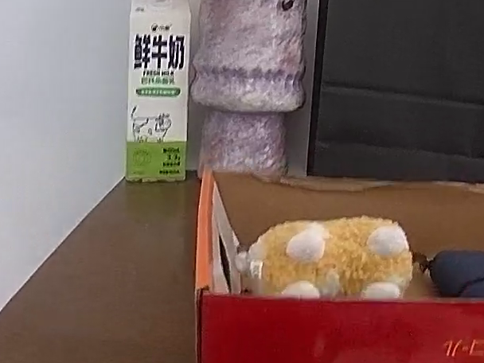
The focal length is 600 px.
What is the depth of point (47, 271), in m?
0.445
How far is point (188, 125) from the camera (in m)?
0.723
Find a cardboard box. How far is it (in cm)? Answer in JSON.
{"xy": [423, 347], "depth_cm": 27.5}
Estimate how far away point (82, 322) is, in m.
0.375
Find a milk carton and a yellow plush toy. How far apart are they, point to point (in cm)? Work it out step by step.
Milk carton: pixel (162, 9), depth ≈ 64.5 cm
Yellow plush toy: pixel (361, 257), depth ≈ 35.1 cm
Difference across the image ≈ 32.4 cm
Depth difference = 64.5 - 35.1 = 29.4 cm
Straight-line distance = √(difference across the image² + depth difference²) = √(32.4² + 29.4²) = 43.8 cm
